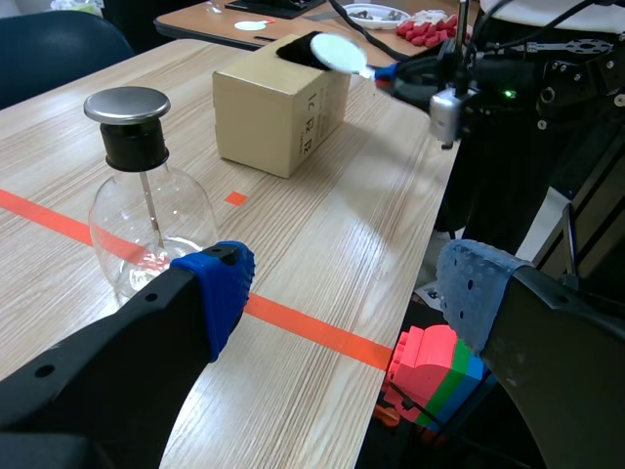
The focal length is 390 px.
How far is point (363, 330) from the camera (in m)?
0.307
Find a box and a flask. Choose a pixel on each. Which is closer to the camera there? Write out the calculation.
Box: pixel (277, 108), depth ≈ 39.9 cm
Flask: pixel (147, 226), depth ≈ 26.5 cm
Depths: 26.5 < 39.9
Answer: flask
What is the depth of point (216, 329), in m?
0.110
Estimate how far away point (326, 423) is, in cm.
25.3
